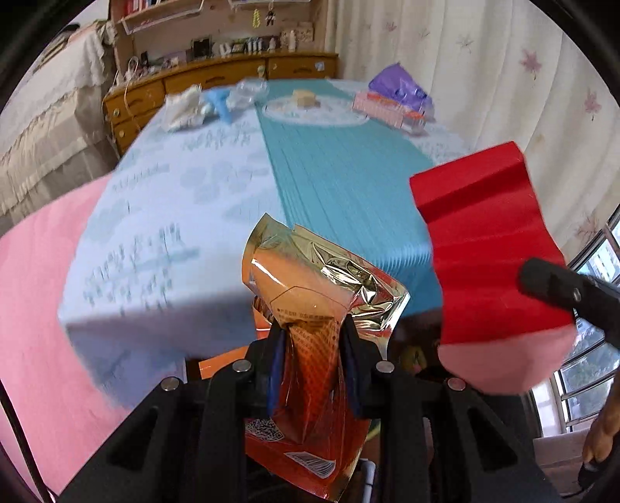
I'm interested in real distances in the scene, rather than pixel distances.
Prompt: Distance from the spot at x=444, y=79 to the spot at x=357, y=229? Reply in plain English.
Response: They're about 56.9cm apart.

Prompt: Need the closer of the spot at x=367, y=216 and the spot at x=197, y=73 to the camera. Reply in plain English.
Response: That would be the spot at x=367, y=216.

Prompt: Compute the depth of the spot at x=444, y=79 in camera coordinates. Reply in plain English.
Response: The camera is 39.7cm from the spot at x=444, y=79.

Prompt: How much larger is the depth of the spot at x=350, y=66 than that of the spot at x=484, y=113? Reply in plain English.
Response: That's about 43.0cm.

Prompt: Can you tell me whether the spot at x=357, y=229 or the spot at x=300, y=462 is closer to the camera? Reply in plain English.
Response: The spot at x=300, y=462 is the nearer one.

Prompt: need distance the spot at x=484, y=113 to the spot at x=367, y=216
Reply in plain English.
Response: Around 46.4cm.

